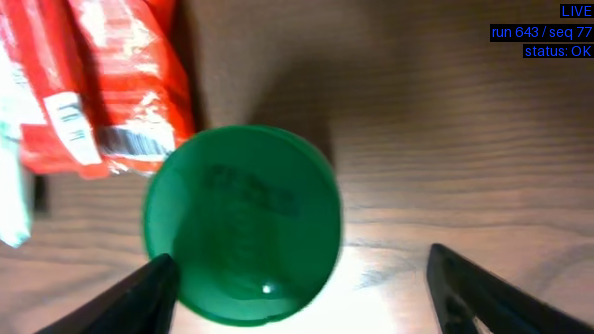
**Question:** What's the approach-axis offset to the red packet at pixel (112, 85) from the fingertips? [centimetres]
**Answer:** 7.7

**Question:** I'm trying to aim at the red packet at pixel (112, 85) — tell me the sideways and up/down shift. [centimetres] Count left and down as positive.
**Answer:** 8.9, -4.6

